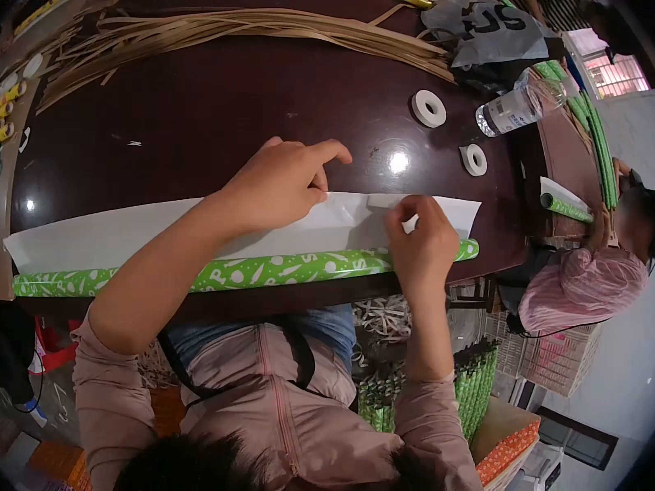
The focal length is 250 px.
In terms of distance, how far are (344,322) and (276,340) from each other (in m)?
0.186

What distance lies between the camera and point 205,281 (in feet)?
0.737

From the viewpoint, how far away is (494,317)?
4.331ft

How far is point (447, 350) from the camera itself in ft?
0.985

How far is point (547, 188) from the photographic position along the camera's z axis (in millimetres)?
315

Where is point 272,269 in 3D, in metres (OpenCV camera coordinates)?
(-0.054, 0.024, 0.243)

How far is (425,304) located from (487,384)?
91.5cm

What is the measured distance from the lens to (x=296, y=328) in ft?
1.288

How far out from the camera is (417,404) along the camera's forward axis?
0.288 m

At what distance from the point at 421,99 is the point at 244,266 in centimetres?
34.1

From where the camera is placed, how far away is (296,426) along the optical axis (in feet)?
0.699

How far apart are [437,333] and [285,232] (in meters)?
0.220

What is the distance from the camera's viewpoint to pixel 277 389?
254mm

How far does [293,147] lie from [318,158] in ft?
0.078

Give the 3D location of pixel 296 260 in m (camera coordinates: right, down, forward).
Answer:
(-0.032, 0.015, 0.254)

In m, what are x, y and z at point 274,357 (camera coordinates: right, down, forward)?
(-0.074, 0.160, 0.330)

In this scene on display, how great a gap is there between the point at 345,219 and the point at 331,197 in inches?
1.24

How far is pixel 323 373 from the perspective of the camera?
0.347 m
